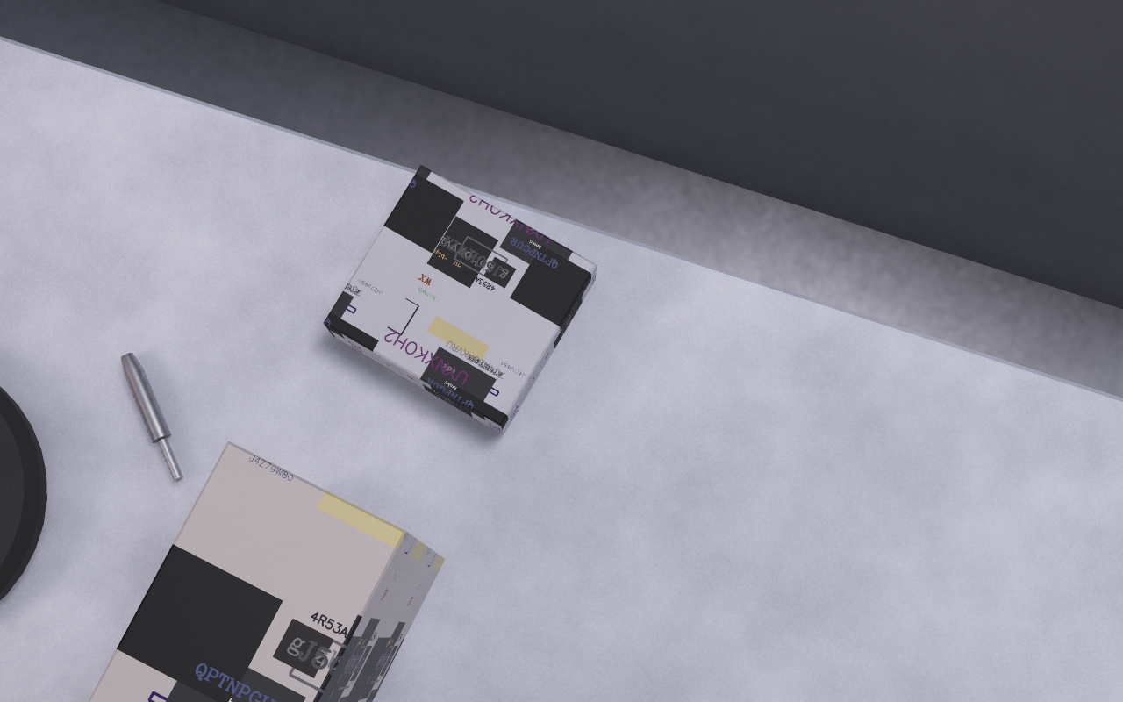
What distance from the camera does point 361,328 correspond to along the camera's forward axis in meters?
0.650

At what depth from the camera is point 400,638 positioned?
641 mm

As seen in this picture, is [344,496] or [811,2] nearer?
[344,496]

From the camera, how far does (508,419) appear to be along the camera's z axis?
0.657 metres

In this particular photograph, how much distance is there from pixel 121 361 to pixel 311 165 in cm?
11.0

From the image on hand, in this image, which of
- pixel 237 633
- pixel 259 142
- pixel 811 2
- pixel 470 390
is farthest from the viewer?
pixel 811 2

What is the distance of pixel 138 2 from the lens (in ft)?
4.898

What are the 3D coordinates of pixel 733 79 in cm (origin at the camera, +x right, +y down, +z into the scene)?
(12.4, -19.5, 121.6)

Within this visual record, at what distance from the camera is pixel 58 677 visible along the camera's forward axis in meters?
0.657

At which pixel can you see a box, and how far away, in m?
(461,299), 0.652 m

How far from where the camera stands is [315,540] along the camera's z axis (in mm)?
498

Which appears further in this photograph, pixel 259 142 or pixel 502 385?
pixel 259 142

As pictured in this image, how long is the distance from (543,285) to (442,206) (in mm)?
50

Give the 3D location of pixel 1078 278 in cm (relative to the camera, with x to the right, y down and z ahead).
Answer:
(42.8, -6.0, 140.3)

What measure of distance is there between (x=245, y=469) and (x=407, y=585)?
9.5 cm

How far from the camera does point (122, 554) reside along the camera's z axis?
66.5 cm

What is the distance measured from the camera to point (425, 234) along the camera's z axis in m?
0.656

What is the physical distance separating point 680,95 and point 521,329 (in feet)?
2.200
